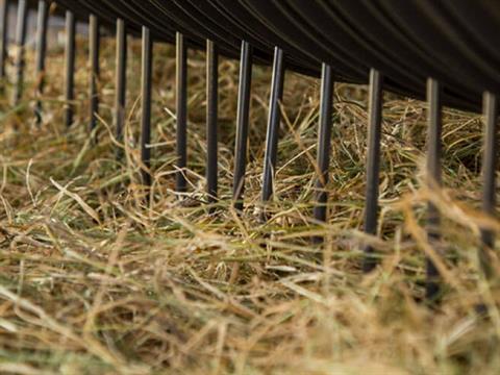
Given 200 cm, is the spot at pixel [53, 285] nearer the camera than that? Yes.
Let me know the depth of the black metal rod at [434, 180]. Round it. Approximately 82 cm.
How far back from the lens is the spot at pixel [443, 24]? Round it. Approximately 79 cm.
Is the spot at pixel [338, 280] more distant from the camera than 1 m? No.
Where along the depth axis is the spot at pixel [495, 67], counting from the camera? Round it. Approximately 80 cm.
